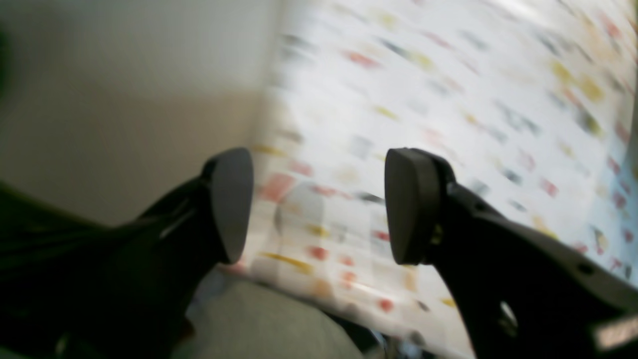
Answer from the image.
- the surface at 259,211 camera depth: 17.5 centimeters.
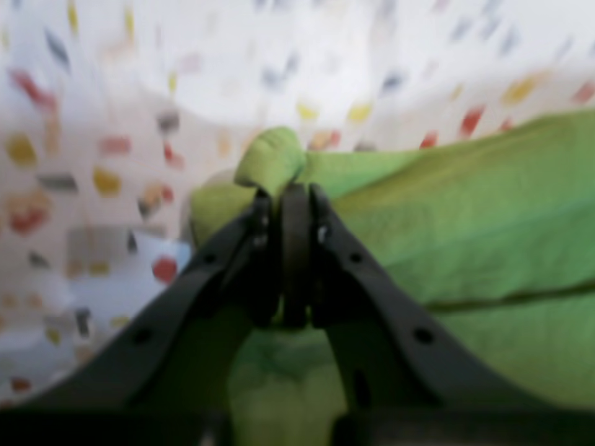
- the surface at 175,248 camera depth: 16.5 centimeters.
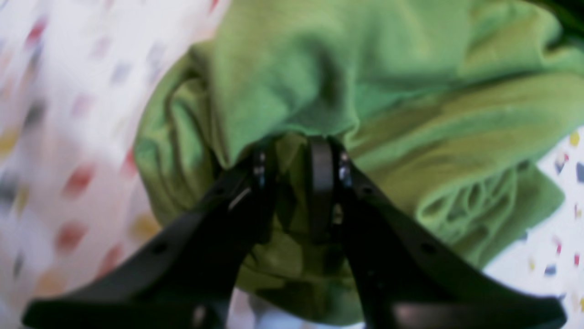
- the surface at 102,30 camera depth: 11.2 centimeters.
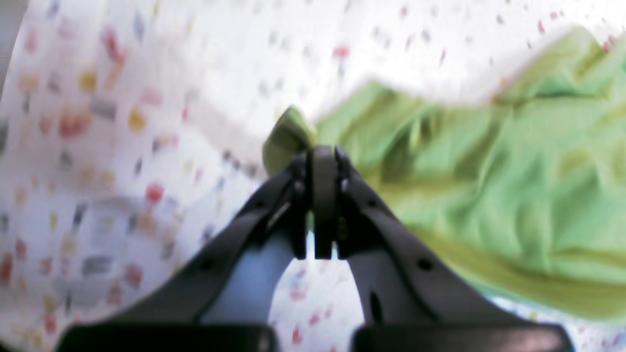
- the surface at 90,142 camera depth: 17.9 centimeters.
